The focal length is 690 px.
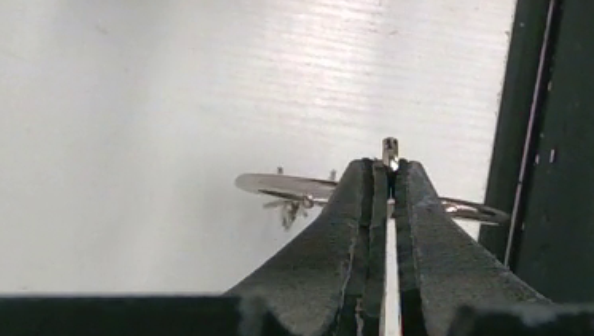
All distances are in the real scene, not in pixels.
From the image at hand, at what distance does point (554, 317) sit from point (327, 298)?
46 mm

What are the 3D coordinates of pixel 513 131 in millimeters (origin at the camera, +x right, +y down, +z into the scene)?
(128, -21, 396)

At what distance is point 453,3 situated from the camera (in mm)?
389

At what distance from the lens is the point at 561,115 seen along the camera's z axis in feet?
1.293

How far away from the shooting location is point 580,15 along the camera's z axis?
15.45 inches

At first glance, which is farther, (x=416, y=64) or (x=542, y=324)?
(x=416, y=64)

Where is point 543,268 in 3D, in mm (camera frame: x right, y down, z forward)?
(144, 59, 395)

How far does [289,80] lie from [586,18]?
0.183 metres

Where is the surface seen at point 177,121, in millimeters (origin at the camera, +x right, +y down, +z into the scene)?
(-63, -26, 391)

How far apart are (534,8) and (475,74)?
5.6 cm

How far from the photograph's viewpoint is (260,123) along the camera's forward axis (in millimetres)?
391

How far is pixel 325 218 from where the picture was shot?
10.8 centimetres

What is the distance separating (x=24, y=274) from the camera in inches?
15.49

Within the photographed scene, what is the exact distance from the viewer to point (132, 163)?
39.2 centimetres

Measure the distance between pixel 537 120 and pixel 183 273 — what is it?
0.218m

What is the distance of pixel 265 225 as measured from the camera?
393 millimetres

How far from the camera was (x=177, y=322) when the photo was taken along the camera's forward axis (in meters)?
0.035

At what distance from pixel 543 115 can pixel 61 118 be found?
27.1 cm

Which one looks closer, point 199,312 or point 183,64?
point 199,312

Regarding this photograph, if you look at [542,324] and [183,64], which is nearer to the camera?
[542,324]

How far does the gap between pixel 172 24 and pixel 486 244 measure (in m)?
0.216
